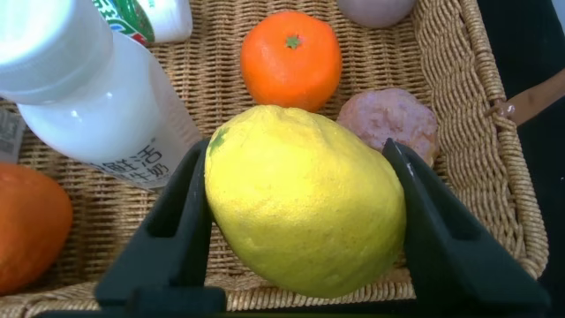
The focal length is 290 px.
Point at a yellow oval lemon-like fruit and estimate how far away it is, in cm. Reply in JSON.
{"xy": [305, 193], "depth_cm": 7.9}
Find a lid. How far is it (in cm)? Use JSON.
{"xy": [56, 34], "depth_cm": 7.6}
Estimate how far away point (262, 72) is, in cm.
19.4
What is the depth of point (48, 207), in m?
0.167
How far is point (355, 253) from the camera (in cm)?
8.5
